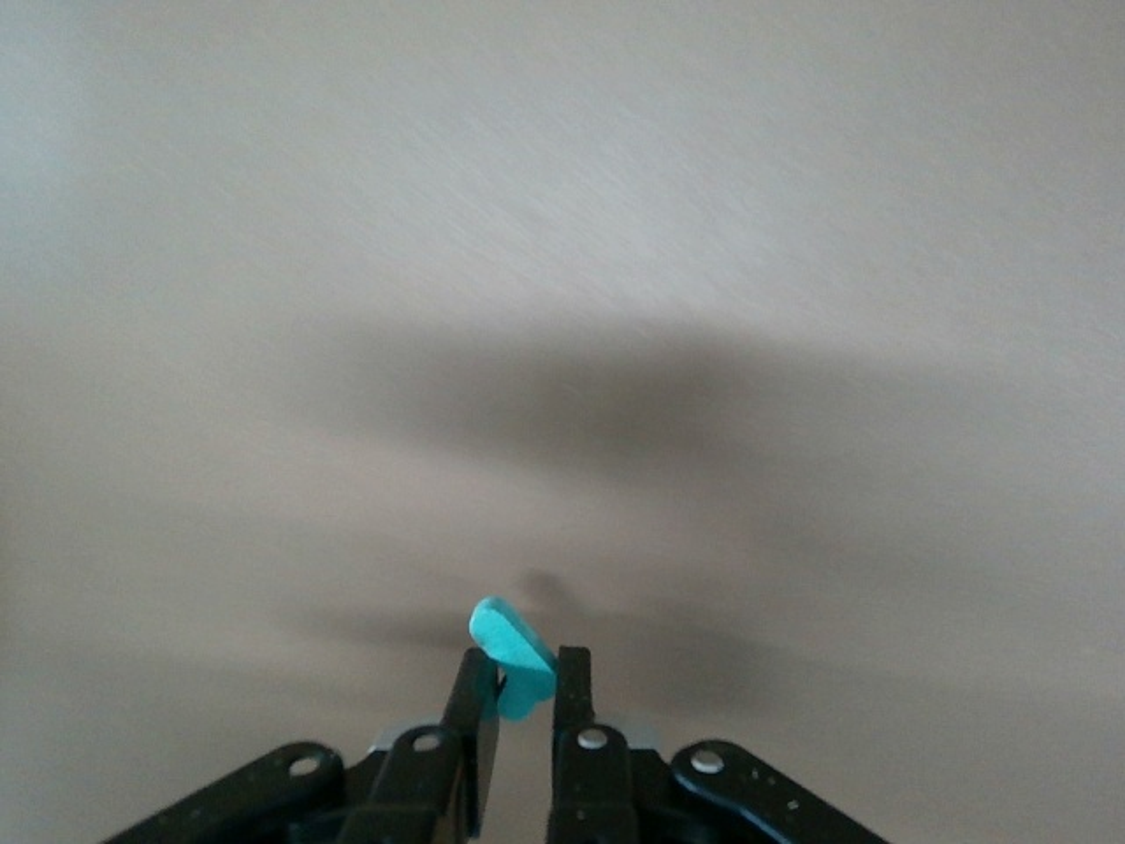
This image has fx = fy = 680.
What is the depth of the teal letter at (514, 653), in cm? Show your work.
Physical size ≈ 2.6 cm
Edges: (494, 598), (534, 707)
Size in pixels = √((534 − 494)² + (707 − 598)²) = 116 px
Depth = focal length × physical size ÷ size in pixels = 680 × 2.6 ÷ 116 = 15.2 cm
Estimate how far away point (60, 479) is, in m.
0.195
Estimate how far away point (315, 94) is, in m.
0.170
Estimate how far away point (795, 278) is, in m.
0.169
